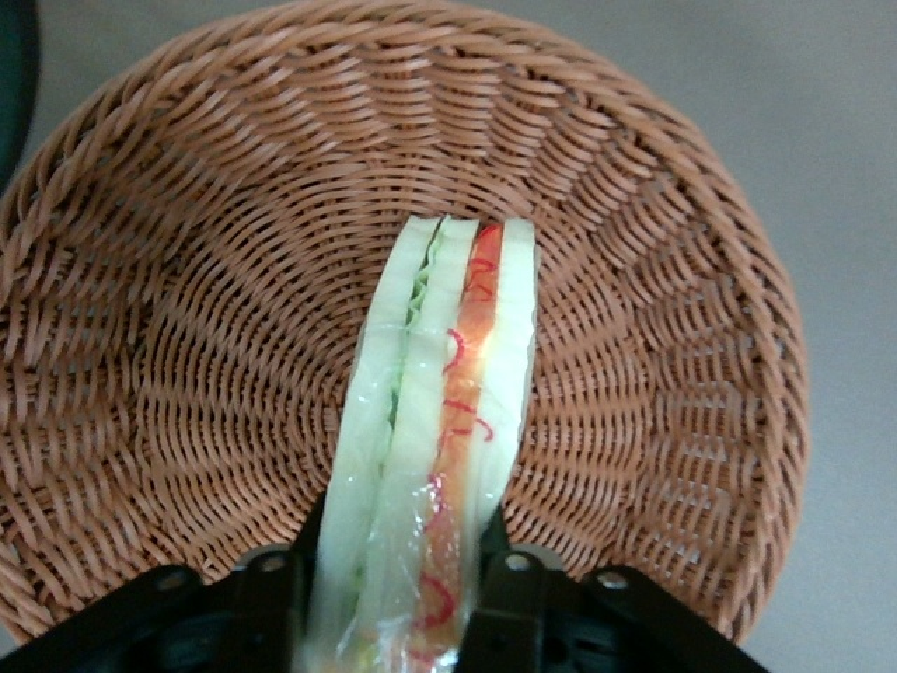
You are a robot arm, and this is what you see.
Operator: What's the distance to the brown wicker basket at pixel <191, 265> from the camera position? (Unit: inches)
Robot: 8.5 inches.
